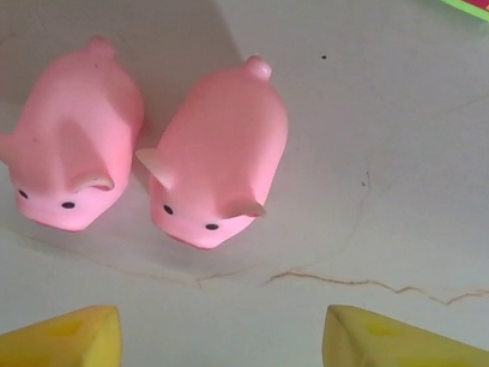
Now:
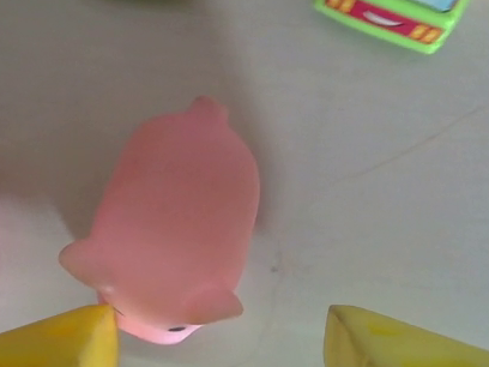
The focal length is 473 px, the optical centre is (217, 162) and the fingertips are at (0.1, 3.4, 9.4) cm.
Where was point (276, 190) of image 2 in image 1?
[368, 122]
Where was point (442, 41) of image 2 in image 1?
out of view
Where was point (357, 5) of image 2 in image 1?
out of view
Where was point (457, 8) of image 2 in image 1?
out of view
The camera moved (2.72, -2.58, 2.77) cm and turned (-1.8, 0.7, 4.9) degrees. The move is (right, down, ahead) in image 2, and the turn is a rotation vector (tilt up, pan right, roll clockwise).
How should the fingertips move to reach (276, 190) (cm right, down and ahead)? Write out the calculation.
Match in image 1: (368, 122)
Lens distortion: small
With the camera's turn undone = (368, 122) rotated by (1.8, -0.7, -4.9) degrees = (358, 95)
Shift in y = 95 - 190 = -95 px
Pixels from centre = 95 - 162 = -67 px
Depth = (focal length × move down - pixels from centre × move ahead) / shift = (473 × (-2.58) - (-67) × 2.77) / (-95) = (-1220.34 - (-185.59)) / (-95) = -1034.75 / (-95) = 10.9 cm
Right of the camera = (x - centre x) × depth / focal length = (276 - 217) × 10.9 / 473 = 1.4 cm
Down from the camera = (y - centre y) × depth / focal length = (190 - 162) × 10.9 / 473 = 0.6 cm
Offset = (right, down, depth) - fingertips = (1.4, 0.6, 10.9) - (0.1, 3.4, 9.4) = (1.3, -2.8, 1.5) cm
Would closing now pinch that exact spot? no
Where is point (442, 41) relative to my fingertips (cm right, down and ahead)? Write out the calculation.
Match in image 1: out of view, so can't triangulate
Depth by eye ≈ 10.1 cm
Right of the camera = (x - centre x) × depth / focal length = (442 - 217) × 10.1 / 473 = 4.8 cm
Down from the camera = (y - centre y) × depth / focal length = (41 - 162) × 10.1 / 473 = -2.6 cm
Offset = (right, down, depth) - fingertips = (4.8, -2.6, 10.1) - (0.1, 3.4, 9.4) = (4.7, -6.0, 0.7) cm
Would closing now pinch that exact spot? no
